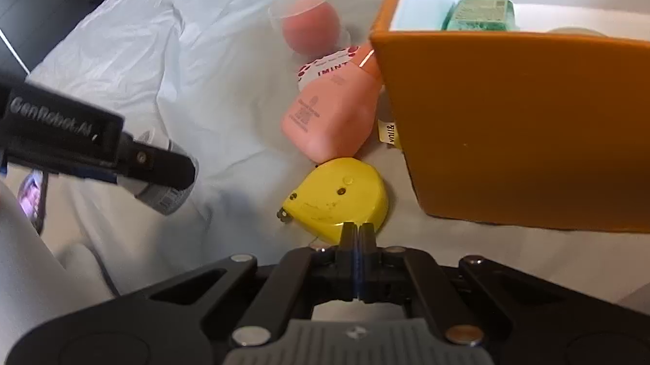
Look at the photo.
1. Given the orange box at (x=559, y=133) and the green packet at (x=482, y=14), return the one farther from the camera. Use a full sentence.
As for the orange box at (x=559, y=133) and the green packet at (x=482, y=14), the farther away is the green packet.
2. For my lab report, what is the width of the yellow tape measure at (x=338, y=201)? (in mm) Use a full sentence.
To fit around the yellow tape measure at (x=338, y=201), the fingers should spread 54 mm.
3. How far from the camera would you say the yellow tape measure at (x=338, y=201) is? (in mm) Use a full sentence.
The camera sees the yellow tape measure at (x=338, y=201) at a depth of 197 mm.
